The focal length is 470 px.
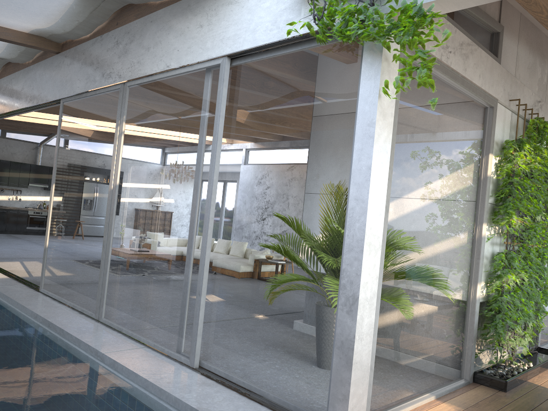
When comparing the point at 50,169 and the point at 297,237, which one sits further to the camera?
the point at 50,169

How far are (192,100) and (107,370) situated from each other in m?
2.51

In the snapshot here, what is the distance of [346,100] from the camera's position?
10.8ft

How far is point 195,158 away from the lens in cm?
435

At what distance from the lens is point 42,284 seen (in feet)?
21.7

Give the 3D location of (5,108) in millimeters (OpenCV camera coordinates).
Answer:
(-4820, -1741, 8506)

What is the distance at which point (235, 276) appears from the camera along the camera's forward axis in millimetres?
3955

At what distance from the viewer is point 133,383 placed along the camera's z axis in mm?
3780

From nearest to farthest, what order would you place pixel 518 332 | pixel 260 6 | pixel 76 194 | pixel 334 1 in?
pixel 334 1, pixel 260 6, pixel 518 332, pixel 76 194

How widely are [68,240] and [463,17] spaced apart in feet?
16.9

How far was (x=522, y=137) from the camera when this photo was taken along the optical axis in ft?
15.7

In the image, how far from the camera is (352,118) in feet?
10.7

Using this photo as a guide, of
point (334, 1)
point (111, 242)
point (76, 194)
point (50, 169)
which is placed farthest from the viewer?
point (50, 169)

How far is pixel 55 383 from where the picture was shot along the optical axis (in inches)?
143

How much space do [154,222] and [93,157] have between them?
1.69 meters

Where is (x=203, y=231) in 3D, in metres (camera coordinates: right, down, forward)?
(-0.62, 0.23, 4.16)

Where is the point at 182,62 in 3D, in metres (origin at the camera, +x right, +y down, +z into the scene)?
(-0.89, -1.39, 4.61)

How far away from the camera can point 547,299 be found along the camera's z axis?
5.39 metres

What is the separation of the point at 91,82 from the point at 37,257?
5625 millimetres

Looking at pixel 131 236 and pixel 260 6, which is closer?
pixel 260 6

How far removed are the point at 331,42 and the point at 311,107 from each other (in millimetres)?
488

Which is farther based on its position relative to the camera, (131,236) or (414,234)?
(131,236)

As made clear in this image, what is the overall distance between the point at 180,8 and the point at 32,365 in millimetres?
3552
